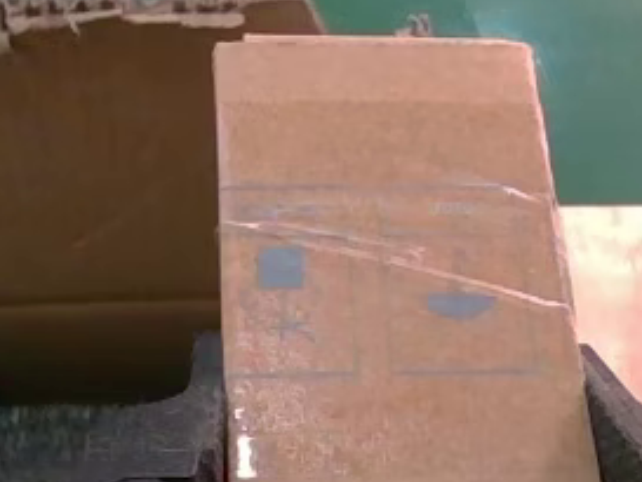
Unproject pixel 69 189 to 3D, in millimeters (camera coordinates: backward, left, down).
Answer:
(-397, 95, -19)

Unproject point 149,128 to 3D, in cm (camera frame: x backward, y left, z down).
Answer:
(-38.4, 6.3, -4.0)

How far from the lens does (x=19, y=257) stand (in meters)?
0.417

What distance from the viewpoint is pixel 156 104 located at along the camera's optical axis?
1.238 feet

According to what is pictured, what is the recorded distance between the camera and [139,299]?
0.442 meters

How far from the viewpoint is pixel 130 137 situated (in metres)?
0.385

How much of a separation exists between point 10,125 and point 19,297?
0.290 ft

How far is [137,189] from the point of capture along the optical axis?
40.1 centimetres

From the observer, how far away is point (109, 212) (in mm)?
408

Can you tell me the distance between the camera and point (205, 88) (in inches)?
14.80

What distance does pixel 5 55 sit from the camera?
353 millimetres
